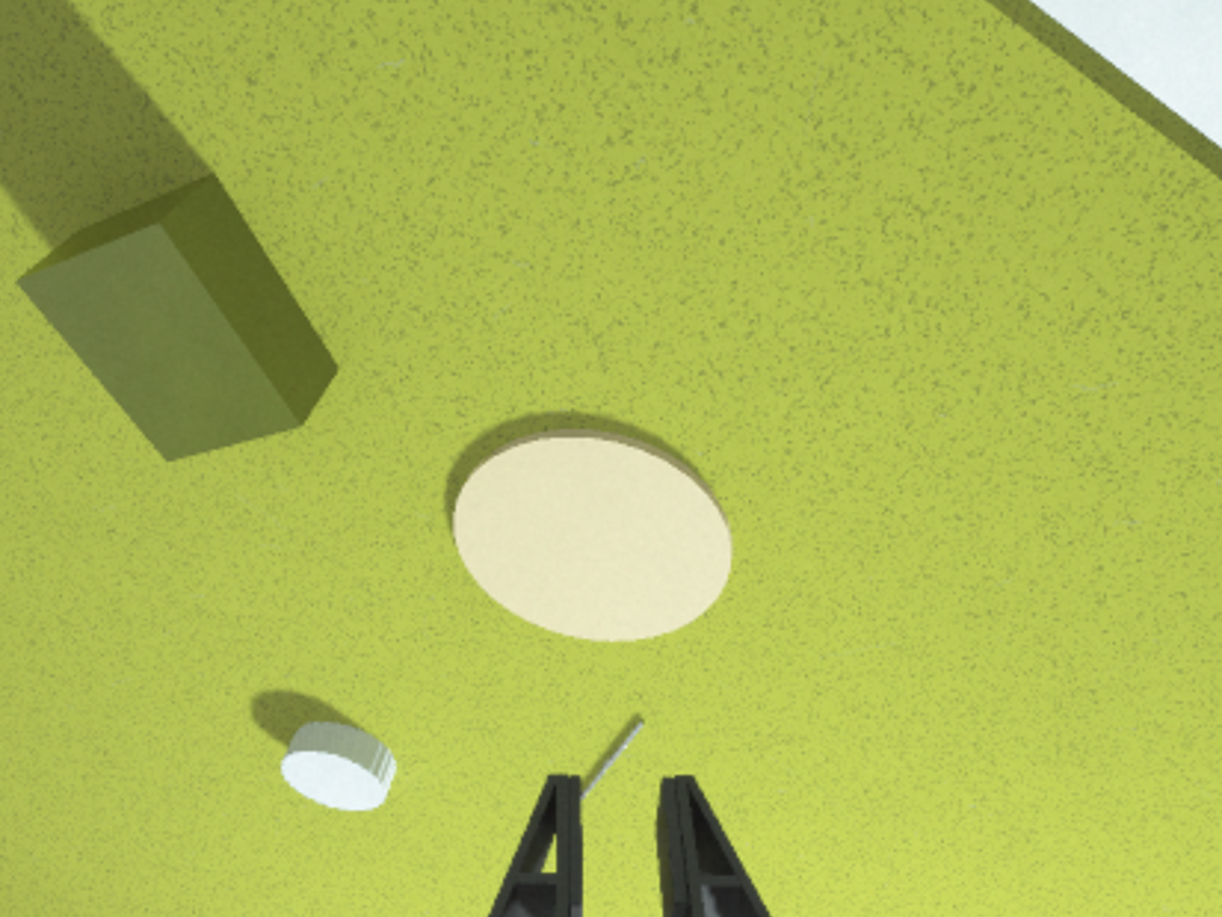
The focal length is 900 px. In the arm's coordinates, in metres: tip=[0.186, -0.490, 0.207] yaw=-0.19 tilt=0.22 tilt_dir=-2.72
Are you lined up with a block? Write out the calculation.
Block: at (184, 320)
Going straight down, the gripper lands at: (692, 332)
Offset right in the picture ≈ -0.128 m
Offset up in the picture ≈ 0.005 m
Picture right, in the arm's axes = (cos(yaw), sin(yaw)) = (cos(-0.19), sin(-0.19)) = (0.982, -0.189)
Picture up, in the arm's axes = (-sin(yaw), cos(yaw)) = (0.189, 0.982)
Move = offset right × picture right + offset up × picture up = -0.128 × (0.982, -0.189) + 0.005 × (0.189, 0.982) = (-0.125, 0.029) m
New position = tip + move = (0.186, -0.490) + (-0.125, 0.029) = (0.061, -0.461) m
Distance to move = √((-0.125)² + 0.029²) = 0.128 m
Lined up (within 0.02 m)? 0.128 ≥ 0.02, so no
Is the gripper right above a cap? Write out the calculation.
Cap: at (338, 767)
Going straight down, the gripper lands at: (692, 332)
Offset right in the picture ≈ -0.132 m
Offset up in the picture ≈ -0.231 m
Picture right, in the arm's axes = (cos(yaw), sin(yaw)) = (cos(-0.19), sin(-0.19)) = (0.982, -0.189)
Picture up, in the arm's axes = (-sin(yaw), cos(yaw)) = (0.189, 0.982)
Move = offset right × picture right + offset up × picture up = -0.132 × (0.982, -0.189) + (-0.231) × (0.189, 0.982) = (-0.173, -0.202) m
New position = tip + move = (0.186, -0.490) + (-0.173, -0.202) = (0.013, -0.692) m
Distance to move = √((-0.173)² + (-0.202)²) = 0.266 m
Lined up (within 0.02 m)? 0.266 ≥ 0.02, so no
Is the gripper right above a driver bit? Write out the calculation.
Driver bit: at (613, 755)
Going straight down, the gripper lands at: (692, 332)
Offset right in the picture ≈ -0.010 m
Offset up in the picture ≈ -0.204 m
Picture right, in the arm's axes = (cos(yaw), sin(yaw)) = (cos(-0.19), sin(-0.19)) = (0.982, -0.189)
Picture up, in the arm's axes = (-sin(yaw), cos(yaw)) = (0.189, 0.982)
Move = offset right × picture right + offset up × picture up = -0.010 × (0.982, -0.189) + (-0.204) × (0.189, 0.982) = (-0.048, -0.198) m
New position = tip + move = (0.186, -0.490) + (-0.048, -0.198) = (0.138, -0.688) m
Distance to move = √((-0.048)² + (-0.198)²) = 0.204 m
Lined up (within 0.02 m)? 0.204 ≥ 0.02, so no
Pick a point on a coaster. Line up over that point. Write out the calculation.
Coaster: at (593, 533)
Going straight down, the gripper lands at: (692, 332)
Offset right in the picture ≈ -0.023 m
Offset up in the picture ≈ -0.075 m
Picture right, in the arm's axes = (cos(yaw), sin(yaw)) = (cos(-0.19), sin(-0.19)) = (0.982, -0.189)
Picture up, in the arm's axes = (-sin(yaw), cos(yaw)) = (0.189, 0.982)
Move = offset right × picture right + offset up × picture up = -0.023 × (0.982, -0.189) + (-0.075) × (0.189, 0.982) = (-0.037, -0.069) m
New position = tip + move = (0.186, -0.490) + (-0.037, -0.069) = (0.149, -0.559) m
Distance to move = √((-0.037)² + (-0.069)²) = 0.078 m
Lined up already (within 0.02 m)? 0.078 ≥ 0.02, so no
